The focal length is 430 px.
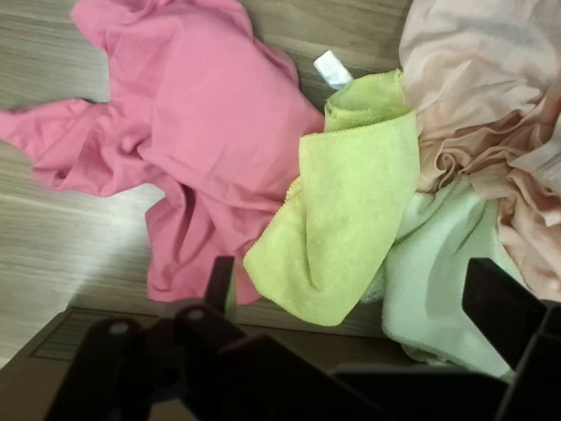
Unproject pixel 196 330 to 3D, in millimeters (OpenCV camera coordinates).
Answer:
(-21, 30, 107)

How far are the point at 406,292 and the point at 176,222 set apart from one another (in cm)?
19.9

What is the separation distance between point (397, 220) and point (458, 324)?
10.7cm

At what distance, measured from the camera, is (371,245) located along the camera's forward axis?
324mm

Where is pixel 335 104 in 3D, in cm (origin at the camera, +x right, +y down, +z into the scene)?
(4.3, -8.3, 33.9)

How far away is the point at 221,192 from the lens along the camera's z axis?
0.34 meters

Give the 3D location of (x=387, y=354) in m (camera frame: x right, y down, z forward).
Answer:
(0.097, 0.130, 0.391)

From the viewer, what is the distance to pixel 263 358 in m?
0.09

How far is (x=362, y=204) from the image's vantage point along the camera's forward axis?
0.31 metres

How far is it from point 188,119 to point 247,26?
0.09 metres

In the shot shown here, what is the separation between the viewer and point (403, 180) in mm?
315

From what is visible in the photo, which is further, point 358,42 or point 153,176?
point 358,42

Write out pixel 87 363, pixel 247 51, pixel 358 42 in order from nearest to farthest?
pixel 87 363 < pixel 247 51 < pixel 358 42

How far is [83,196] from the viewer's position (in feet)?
1.24

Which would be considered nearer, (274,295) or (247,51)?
(247,51)

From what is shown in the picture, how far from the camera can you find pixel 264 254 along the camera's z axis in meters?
0.35

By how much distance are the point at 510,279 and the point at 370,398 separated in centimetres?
8.1

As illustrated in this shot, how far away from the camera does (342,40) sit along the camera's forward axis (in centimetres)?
35.5

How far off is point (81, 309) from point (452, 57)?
0.39 m

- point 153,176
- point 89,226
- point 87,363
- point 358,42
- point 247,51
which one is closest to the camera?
point 87,363

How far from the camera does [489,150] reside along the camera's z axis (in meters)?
0.34

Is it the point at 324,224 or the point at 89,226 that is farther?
the point at 89,226

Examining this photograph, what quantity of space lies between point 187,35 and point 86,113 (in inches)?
4.39
